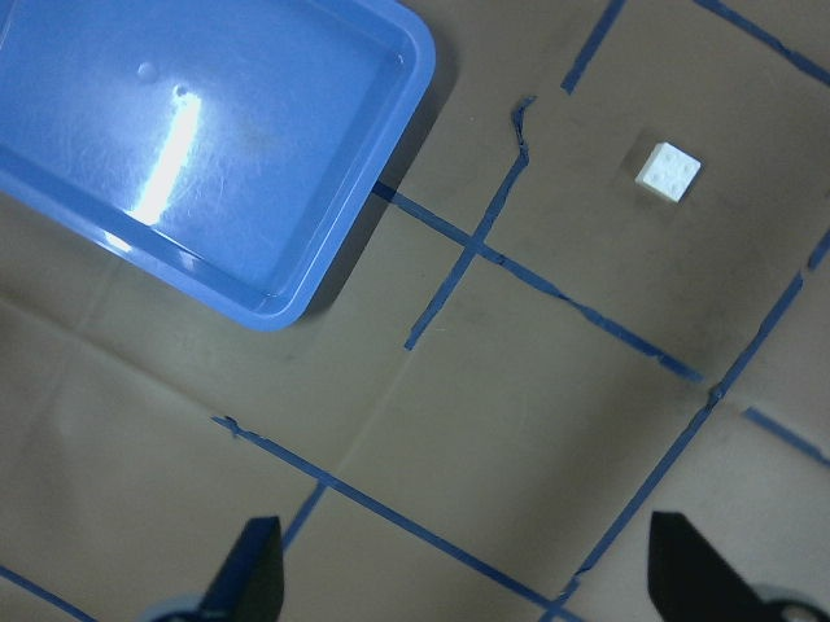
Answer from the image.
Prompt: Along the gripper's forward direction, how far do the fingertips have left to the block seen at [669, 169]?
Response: 11.9 inches

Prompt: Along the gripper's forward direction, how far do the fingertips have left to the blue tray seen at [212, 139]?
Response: 13.1 inches

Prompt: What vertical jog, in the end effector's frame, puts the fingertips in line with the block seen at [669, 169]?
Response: Up 5.1 inches

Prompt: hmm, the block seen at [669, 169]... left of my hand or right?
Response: Right

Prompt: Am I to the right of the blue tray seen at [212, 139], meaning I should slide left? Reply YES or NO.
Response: YES

